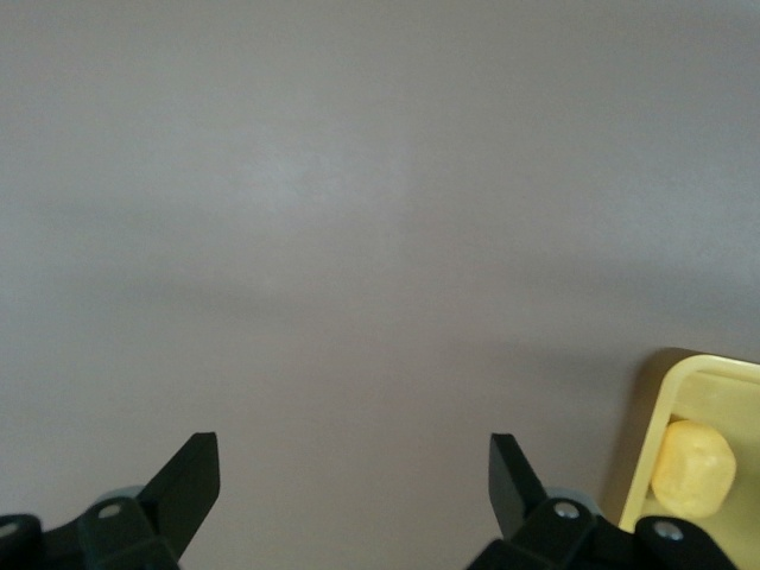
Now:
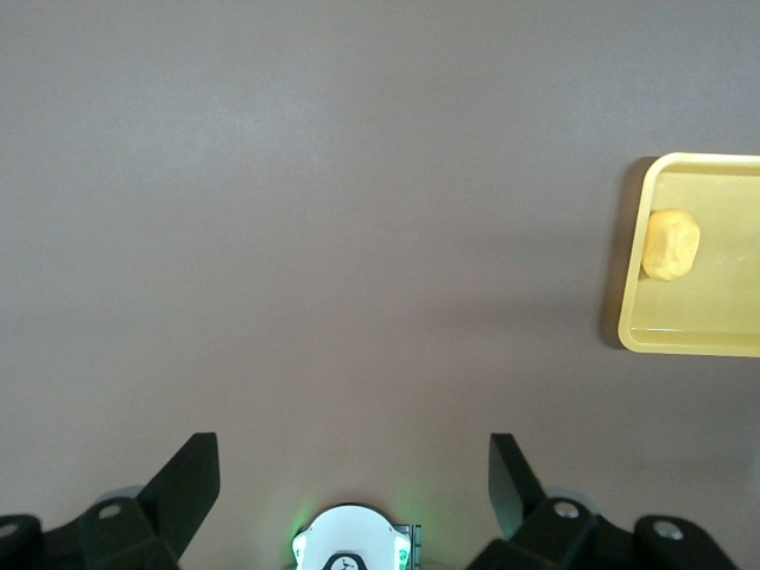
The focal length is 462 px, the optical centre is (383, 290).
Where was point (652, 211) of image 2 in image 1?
[673, 418]
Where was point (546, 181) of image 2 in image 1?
[538, 354]
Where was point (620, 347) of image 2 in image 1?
out of view
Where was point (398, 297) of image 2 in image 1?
[341, 450]
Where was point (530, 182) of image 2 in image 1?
[517, 351]
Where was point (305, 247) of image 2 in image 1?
[247, 372]
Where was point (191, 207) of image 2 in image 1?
[137, 304]
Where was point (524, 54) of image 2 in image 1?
[529, 200]
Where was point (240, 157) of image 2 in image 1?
[193, 261]
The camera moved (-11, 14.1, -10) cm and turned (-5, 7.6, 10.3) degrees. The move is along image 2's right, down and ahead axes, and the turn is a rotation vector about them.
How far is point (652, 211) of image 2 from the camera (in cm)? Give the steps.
Match in image 1: (673, 418)
Lens distortion: small
Corrected for the turn = (673, 418) rotated by (5, -7.6, -10.3) degrees = (603, 325)
Disparity in y = 325 - 211 = 114 px
Pixels from centre = 325 - 290 = 35 px
Depth = (focal length · move down - pixels from centre · move ahead) / disparity = (462 · 14.1 - 35 · (-10)) / 114 = (6514.2 - (-350)) / 114 = 6864.2 / 114 = 60.2 cm
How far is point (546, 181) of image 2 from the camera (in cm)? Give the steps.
Match in image 1: (538, 354)
Lens distortion: small
Corrected for the turn = (538, 354) rotated by (5, -7.6, -10.3) degrees = (477, 290)
Disparity in y = 290 - 181 = 109 px
Pixels from centre = 290 - 290 = 0 px
Depth = (focal length · move down - pixels from centre · move ahead) / disparity = (462 · 14.1 - 0 · (-10)) / 109 = (6514.2 - 0) / 109 = 6514.2 / 109 = 59.8 cm
